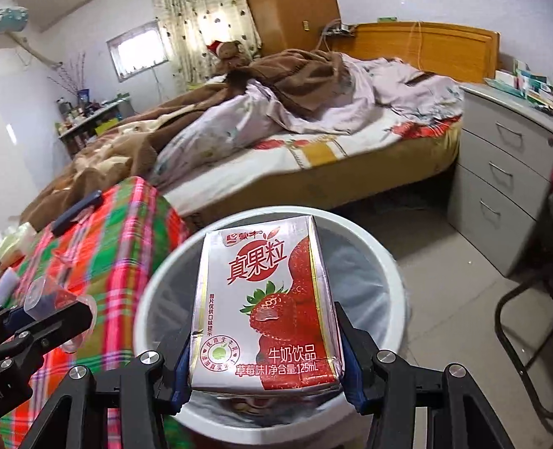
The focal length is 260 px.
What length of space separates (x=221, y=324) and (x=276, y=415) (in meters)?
0.223

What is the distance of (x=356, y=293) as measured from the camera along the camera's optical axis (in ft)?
0.798

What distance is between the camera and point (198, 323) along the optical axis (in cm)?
8.5

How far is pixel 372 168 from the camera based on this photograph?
70.1 cm

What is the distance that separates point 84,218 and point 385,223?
3.300 feet

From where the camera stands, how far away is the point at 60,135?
1699mm

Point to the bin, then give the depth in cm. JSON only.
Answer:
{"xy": [397, 284], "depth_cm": 18.7}

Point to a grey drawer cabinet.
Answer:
[507,177]

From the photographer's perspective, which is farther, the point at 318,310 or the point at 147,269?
the point at 147,269

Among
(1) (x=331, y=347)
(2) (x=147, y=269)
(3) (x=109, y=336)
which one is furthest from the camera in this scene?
(2) (x=147, y=269)

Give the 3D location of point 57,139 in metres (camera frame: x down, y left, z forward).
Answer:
(-0.874, 2.057, 1.665)

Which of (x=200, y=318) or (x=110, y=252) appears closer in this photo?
(x=200, y=318)

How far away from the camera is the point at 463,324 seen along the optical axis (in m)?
0.579

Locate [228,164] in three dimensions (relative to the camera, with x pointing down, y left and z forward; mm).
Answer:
(-173, 136, 709)

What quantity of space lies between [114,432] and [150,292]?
146 millimetres

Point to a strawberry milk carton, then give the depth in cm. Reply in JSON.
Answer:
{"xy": [266, 306], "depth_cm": 8.7}

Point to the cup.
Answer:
[48, 299]

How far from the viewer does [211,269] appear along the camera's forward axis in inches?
3.93

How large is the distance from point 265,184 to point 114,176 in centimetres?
44.0

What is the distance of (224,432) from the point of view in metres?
0.122

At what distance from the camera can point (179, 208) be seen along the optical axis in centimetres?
62.3
